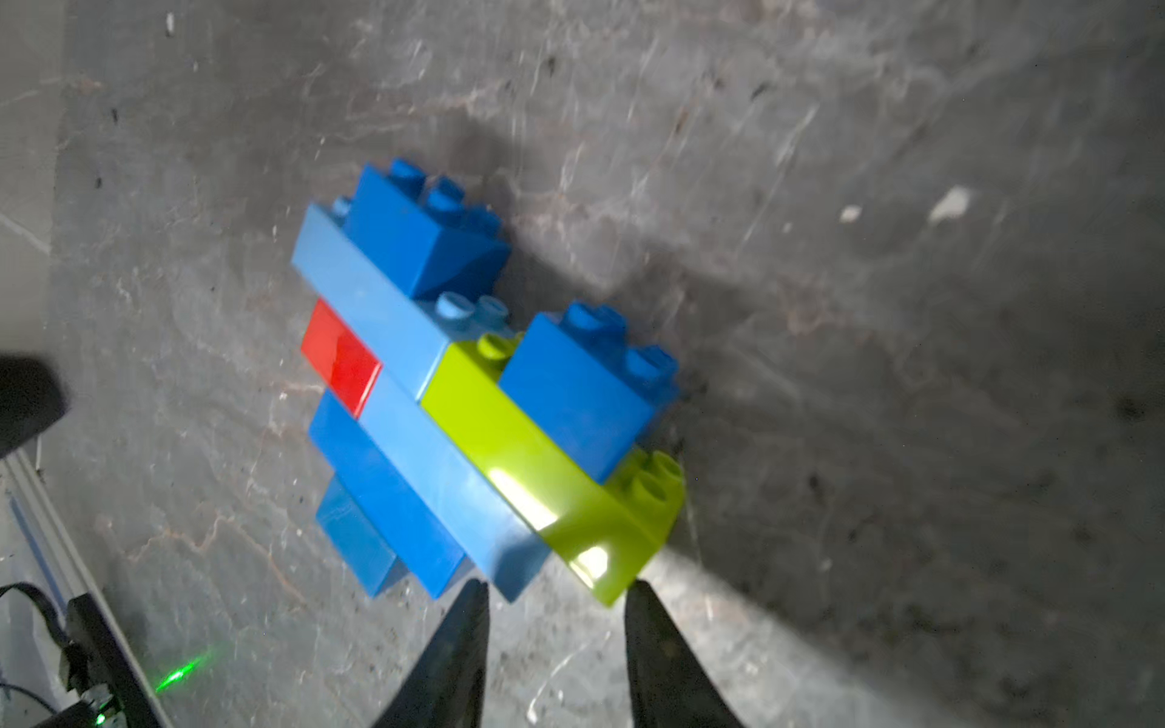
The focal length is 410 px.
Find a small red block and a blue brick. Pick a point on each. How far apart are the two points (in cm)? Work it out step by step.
Small red block: pixel (337, 355), depth ≈ 11.7 cm
Blue brick: pixel (592, 390), depth ≈ 8.4 cm
Gap across the image ≈ 7.1 cm
Depth gap = 11.7 − 8.4 = 3.3 cm
Total distance = √(gap across the image² + depth gap²) = √(7.1² + 3.3²) = 7.8 cm
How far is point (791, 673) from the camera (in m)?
0.099
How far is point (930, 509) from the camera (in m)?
0.085
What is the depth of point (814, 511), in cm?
9.4
